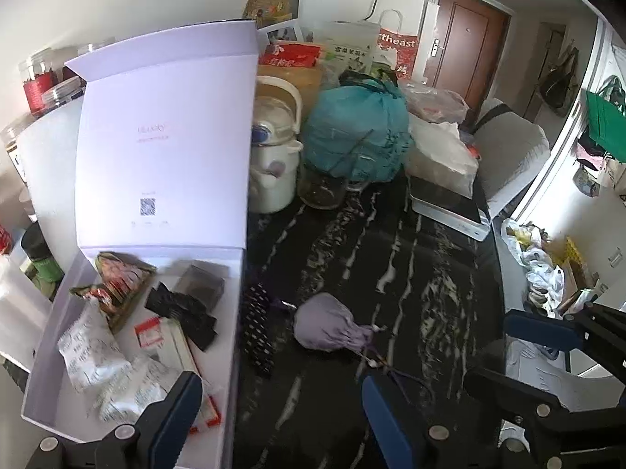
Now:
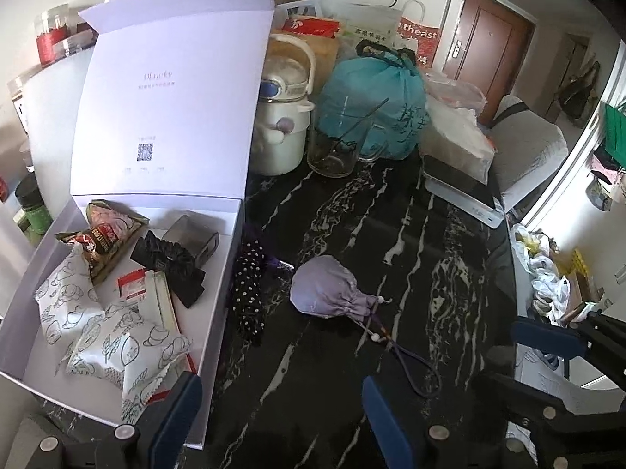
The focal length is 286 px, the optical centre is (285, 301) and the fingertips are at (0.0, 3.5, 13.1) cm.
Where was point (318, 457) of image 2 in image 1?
out of view
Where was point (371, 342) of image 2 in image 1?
[369, 367]
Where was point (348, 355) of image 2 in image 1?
[349, 381]
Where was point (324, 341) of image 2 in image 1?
[327, 371]
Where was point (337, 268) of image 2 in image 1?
[335, 306]
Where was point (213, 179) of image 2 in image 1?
[215, 230]
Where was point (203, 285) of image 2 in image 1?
[216, 329]
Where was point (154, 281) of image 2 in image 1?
[169, 328]
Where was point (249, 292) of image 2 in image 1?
[257, 334]
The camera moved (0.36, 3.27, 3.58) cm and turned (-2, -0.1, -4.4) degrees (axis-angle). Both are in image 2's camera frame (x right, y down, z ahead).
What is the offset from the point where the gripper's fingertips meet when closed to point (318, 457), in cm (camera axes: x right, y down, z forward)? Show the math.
Same point in image 1: out of view, so can't triangulate
Depth ≈ 22.3 cm
Right of the camera ≈ 2.9 cm
Down from the camera ≈ 13.7 cm
From the fingertips = (right, down, depth) - fingertips = (2.9, 13.7, 22.3) - (0.0, 3.5, 13.1) = (2.9, 10.2, 9.2) cm
Would closing now pinch that exact spot? no
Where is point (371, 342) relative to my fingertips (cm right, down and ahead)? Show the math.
Same point in image 1: (369, 367)
Lens distortion: too large to triangulate
Depth ≈ 28.2 cm
Right of the camera ≈ 8.9 cm
Down from the camera ≈ 4.2 cm
From the fingertips = (right, down, depth) - fingertips = (8.9, 4.2, 28.2) - (0.0, 3.5, 13.1) = (8.9, 0.7, 15.1) cm
Would closing now pinch that exact spot? no
